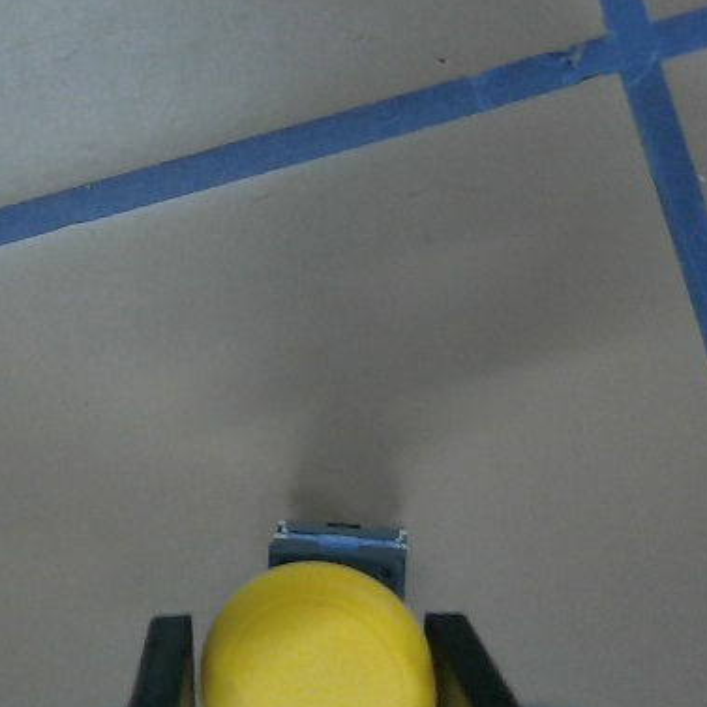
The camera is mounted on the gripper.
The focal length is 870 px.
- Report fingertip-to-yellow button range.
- 0.6 in
